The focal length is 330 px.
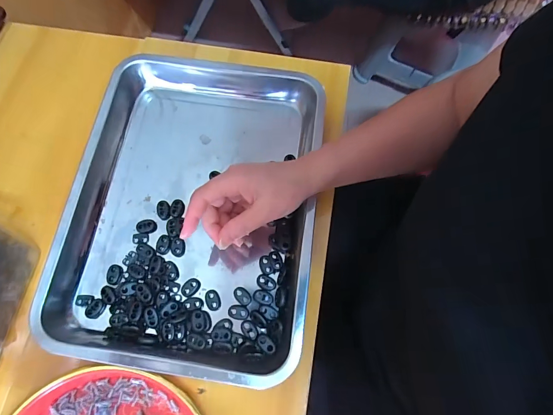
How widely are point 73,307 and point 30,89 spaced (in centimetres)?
33.1

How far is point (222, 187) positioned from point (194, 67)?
8.44 inches

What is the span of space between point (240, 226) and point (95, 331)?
0.200 metres

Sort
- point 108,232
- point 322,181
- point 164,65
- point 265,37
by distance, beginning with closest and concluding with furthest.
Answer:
point 322,181 → point 108,232 → point 164,65 → point 265,37

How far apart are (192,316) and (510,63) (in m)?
0.364

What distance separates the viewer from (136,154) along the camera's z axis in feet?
1.354

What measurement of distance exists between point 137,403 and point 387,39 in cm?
119.6

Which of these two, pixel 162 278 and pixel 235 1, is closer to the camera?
pixel 162 278

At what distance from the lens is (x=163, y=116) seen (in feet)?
1.442

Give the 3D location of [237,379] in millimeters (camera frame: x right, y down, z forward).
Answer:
(-36, 156, 301)

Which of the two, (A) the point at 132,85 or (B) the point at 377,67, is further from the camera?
(B) the point at 377,67

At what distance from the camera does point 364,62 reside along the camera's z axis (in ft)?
3.918

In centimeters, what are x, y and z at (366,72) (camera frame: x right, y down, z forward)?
(31.0, -47.6, 120.5)

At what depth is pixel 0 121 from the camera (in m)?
0.438

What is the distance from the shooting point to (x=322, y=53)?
1.149 metres

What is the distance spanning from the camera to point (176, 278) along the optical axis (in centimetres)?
36.6

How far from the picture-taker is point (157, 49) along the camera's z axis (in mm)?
508

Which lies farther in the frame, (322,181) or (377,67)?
(377,67)

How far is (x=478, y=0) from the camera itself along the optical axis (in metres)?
0.940

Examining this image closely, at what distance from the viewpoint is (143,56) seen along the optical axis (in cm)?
41.8

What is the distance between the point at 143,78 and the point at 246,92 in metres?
0.138

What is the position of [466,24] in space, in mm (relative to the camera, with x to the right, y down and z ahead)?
(521, -507, 973)

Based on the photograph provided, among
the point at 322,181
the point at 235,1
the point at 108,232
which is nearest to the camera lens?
the point at 322,181
